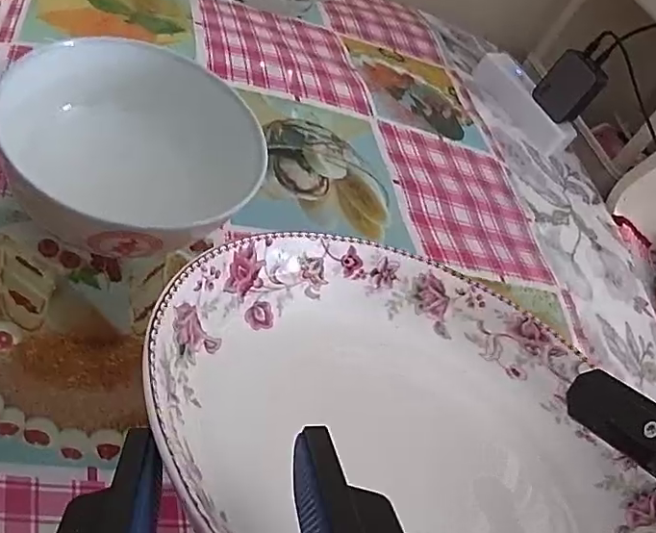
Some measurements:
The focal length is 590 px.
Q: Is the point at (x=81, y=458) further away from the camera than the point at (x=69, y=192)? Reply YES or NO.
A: NO
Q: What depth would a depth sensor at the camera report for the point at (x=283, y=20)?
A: roughly 45.0cm
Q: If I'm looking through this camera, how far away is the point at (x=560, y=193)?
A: roughly 49.7cm
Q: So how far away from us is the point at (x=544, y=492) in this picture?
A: roughly 17.7cm
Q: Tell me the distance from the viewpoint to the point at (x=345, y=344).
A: roughly 19.9cm
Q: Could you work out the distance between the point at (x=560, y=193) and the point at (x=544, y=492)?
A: roughly 37.3cm
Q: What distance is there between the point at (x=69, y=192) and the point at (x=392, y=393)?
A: roughly 14.4cm
